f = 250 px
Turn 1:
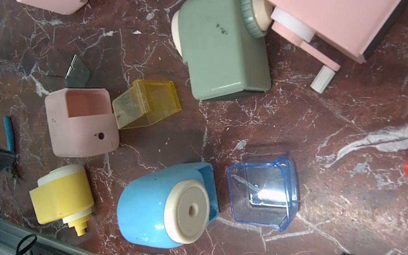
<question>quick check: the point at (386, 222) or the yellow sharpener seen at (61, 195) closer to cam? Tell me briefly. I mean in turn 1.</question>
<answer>The point at (386, 222), I think.</answer>
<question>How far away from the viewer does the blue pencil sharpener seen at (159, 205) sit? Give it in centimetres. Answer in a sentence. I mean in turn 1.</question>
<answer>I'd estimate 20.8cm.</answer>
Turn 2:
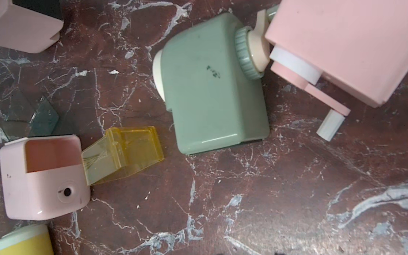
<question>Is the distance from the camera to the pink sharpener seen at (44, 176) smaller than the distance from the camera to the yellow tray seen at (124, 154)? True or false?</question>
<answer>False.</answer>
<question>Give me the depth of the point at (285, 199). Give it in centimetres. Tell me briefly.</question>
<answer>18.8cm, roughly.</answer>
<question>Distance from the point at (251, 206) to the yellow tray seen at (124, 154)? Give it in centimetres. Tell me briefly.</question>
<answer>Somewhere around 11.3cm.</answer>
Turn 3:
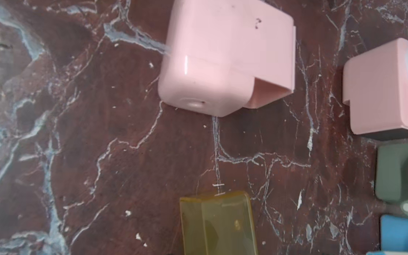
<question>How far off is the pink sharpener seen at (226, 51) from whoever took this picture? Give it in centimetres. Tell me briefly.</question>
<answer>13.6cm, roughly.</answer>
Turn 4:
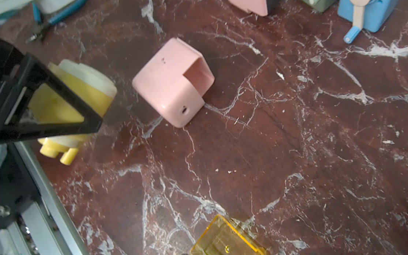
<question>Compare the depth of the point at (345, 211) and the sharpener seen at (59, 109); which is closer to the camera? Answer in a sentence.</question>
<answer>The nearer one is the point at (345, 211).</answer>
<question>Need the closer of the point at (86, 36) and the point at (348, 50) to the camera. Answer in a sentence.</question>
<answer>The point at (348, 50) is in front.</answer>
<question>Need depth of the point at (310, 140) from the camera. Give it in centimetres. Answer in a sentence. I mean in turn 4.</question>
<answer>Its depth is about 26.4cm.</answer>
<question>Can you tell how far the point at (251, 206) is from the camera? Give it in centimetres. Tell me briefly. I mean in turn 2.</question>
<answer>20.5cm.</answer>
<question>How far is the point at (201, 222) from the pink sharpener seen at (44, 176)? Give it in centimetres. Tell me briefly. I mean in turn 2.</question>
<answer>About 16.2cm, straight-line.</answer>
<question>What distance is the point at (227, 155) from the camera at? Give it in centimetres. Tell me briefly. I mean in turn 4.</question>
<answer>About 29.1cm.</answer>
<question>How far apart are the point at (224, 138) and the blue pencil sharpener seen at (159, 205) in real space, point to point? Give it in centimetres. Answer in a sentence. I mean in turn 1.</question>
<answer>They're about 9.1cm apart.</answer>
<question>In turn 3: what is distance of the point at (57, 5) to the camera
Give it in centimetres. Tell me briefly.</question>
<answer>Looks like 16.5cm.</answer>
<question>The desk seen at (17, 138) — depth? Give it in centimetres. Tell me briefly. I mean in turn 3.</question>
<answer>Estimated at 15.0cm.</answer>
